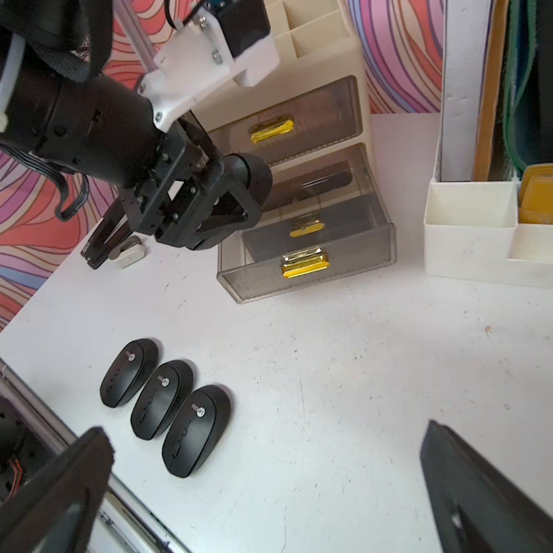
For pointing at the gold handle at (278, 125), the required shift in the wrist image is up.
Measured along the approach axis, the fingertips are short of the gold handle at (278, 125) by 34cm.
